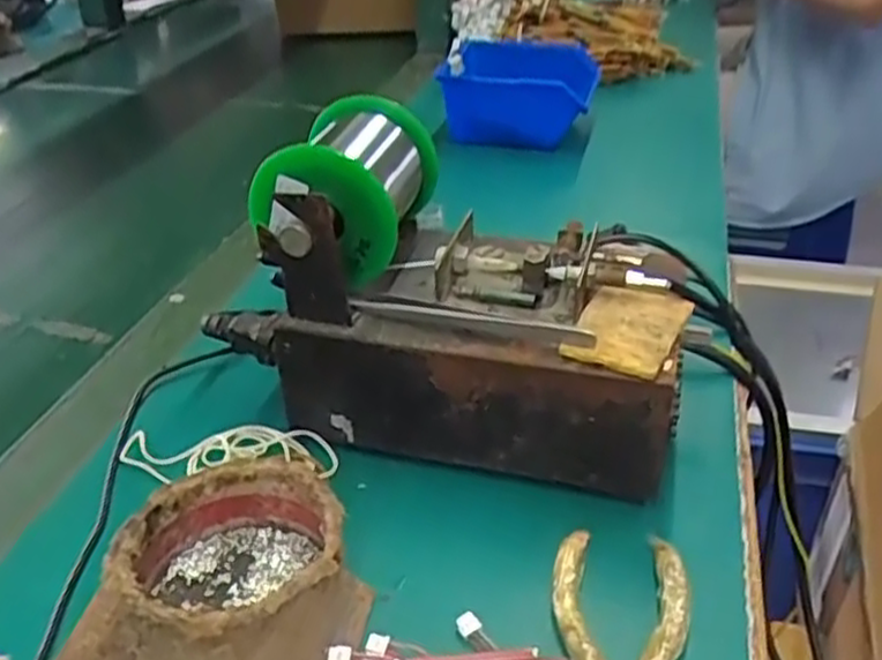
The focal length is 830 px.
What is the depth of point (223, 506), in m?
0.298
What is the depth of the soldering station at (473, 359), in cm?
40.5
